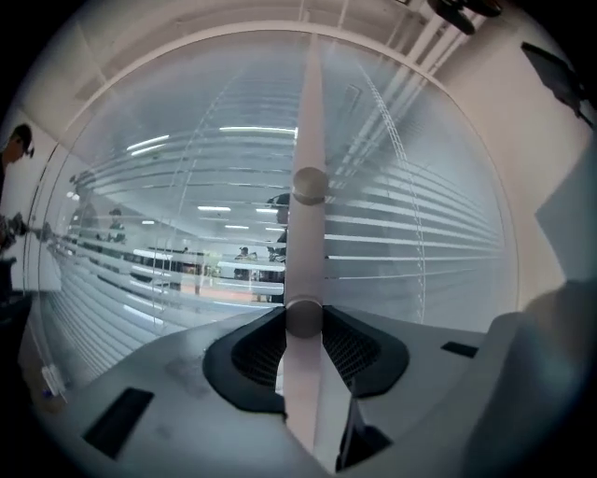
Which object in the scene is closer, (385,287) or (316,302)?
(316,302)

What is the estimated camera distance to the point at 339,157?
160 mm

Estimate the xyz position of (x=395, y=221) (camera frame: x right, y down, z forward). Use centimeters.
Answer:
(11.9, -2.1, 15.7)

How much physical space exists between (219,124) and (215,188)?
4.32 inches

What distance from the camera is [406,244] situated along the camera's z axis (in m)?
0.154

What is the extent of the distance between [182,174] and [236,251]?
122mm

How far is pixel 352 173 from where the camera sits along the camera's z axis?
15.9 centimetres

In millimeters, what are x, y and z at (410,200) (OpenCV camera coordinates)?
(159, -55, 170)

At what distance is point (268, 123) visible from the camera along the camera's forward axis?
0.519ft

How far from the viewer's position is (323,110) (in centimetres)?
13.0

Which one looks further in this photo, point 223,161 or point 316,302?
point 223,161

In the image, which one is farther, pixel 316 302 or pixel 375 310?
pixel 375 310

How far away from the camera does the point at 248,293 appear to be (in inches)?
4.80

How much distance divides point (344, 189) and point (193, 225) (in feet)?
0.551

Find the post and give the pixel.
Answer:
(312, 102)

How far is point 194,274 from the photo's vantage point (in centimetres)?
11.7

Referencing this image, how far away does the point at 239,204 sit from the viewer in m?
0.134

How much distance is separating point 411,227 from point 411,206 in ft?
0.105
